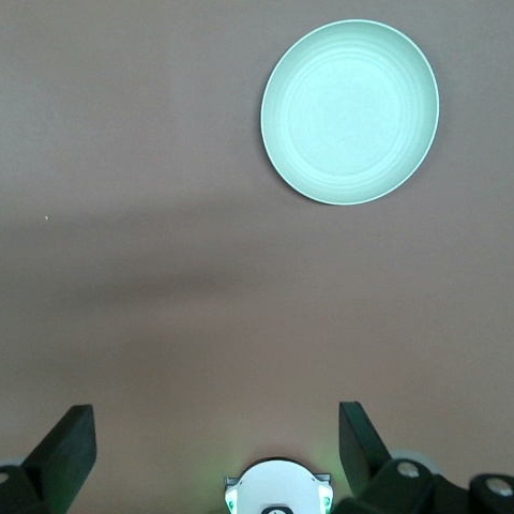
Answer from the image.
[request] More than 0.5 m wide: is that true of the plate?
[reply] No.
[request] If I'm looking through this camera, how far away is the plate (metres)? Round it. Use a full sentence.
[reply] The plate appears at a camera distance of 0.54 m.
